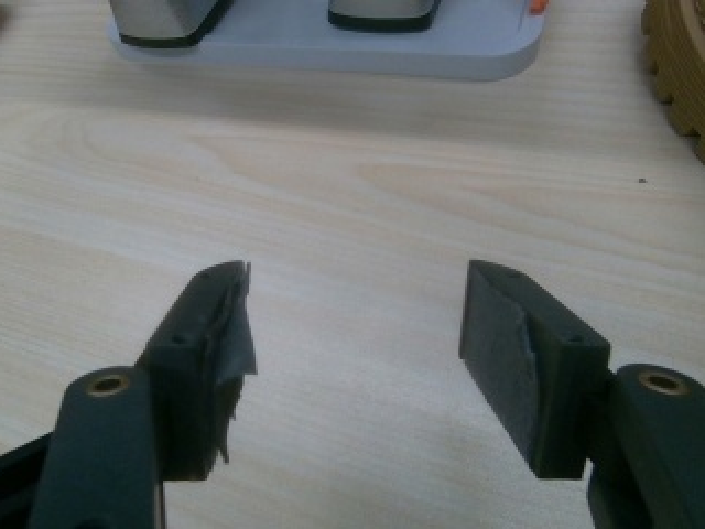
> How far does point (362,397) lie from the point of view of this shot? I need it in inches. Return JSON.
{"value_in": 5.8}
> Order point (331,76) and point (505,164) by distance to the camera: which is closest? Return JSON.
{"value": "point (505,164)"}
> In this picture, how far from the camera is point (320,364)? I need it in inches. Return JSON.
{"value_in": 6.1}
> depth of point (659,122)
I need it in inches. Return JSON.
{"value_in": 7.2}
> So how far is point (331,76) from point (322,278)? I need it in inches. Return JSON.
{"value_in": 4.3}
> Say the depth of point (428,201). I need it in inches. Return JSON.
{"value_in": 7.2}
> How far back from the lens is point (322,278)? I need it in inches. Return JSON.
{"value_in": 6.8}
